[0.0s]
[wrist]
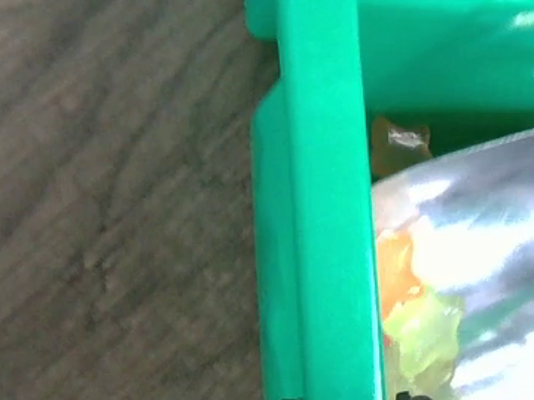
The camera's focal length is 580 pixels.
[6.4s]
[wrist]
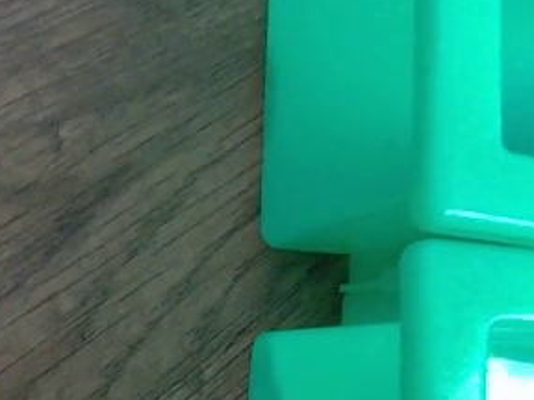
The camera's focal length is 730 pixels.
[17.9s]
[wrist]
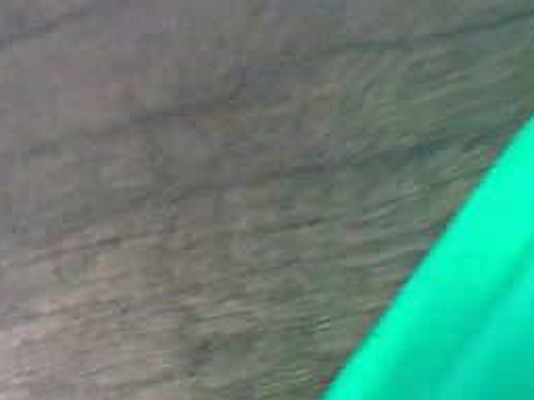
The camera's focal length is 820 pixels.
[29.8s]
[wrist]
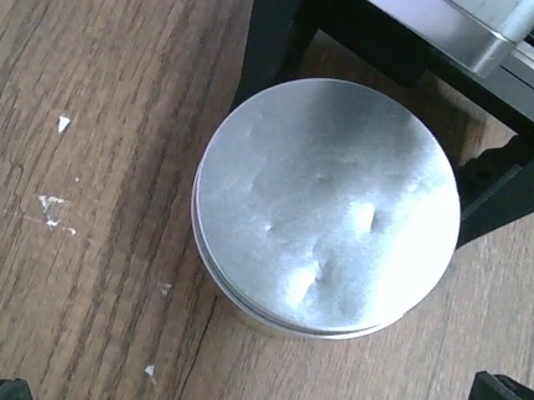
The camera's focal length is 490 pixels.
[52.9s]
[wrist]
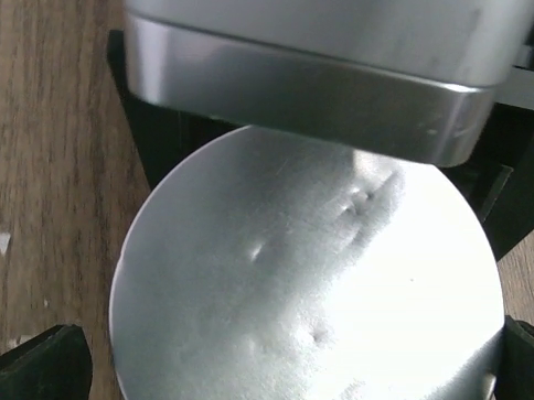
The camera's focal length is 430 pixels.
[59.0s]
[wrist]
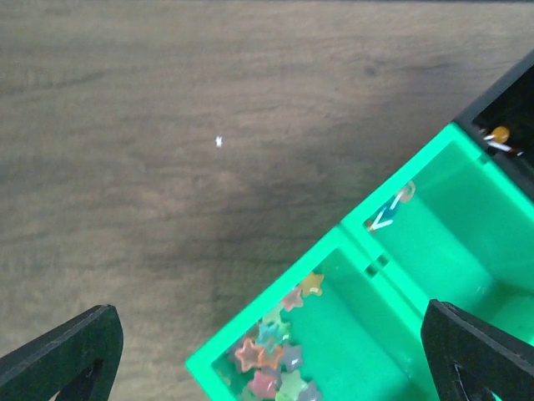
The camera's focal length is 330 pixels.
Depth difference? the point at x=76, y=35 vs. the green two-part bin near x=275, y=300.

117 mm

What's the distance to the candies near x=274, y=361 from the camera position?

241 mm

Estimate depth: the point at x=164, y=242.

265 mm

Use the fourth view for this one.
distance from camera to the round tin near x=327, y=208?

148 mm

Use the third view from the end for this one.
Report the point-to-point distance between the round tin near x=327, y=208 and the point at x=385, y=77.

120 mm

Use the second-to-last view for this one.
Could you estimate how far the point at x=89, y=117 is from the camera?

169 mm

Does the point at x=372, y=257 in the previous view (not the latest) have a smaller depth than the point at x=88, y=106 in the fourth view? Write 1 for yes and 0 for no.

1

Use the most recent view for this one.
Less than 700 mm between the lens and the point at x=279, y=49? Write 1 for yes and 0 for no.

1

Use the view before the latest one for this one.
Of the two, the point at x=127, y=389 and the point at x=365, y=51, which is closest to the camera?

the point at x=365, y=51

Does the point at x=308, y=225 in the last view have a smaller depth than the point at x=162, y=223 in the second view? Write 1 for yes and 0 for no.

0

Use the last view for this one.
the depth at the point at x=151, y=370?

239 mm

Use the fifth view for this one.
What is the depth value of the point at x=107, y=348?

152 mm

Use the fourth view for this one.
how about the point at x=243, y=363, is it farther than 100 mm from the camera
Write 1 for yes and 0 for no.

1

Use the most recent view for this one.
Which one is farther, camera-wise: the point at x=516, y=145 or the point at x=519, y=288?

the point at x=516, y=145

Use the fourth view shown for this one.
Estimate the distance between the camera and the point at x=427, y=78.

245 mm

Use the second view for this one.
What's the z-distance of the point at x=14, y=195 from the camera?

145 mm

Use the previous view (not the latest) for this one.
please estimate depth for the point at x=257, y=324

87 mm

